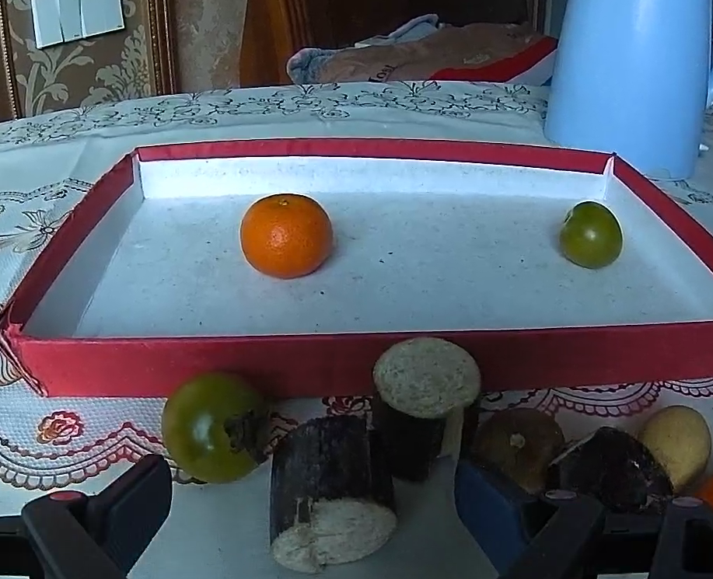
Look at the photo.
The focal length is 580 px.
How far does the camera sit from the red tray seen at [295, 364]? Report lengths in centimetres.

19.2 centimetres

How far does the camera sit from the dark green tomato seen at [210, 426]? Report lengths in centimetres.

16.0 centimetres

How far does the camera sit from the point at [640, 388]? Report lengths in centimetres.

21.7 centimetres

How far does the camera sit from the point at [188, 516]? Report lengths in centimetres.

16.0 centimetres

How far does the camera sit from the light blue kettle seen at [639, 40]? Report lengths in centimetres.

40.4 centimetres

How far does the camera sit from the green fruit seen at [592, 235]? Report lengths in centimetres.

27.9 centimetres

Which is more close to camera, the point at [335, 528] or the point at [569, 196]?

The point at [335, 528]

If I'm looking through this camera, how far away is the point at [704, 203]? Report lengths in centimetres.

40.0 centimetres

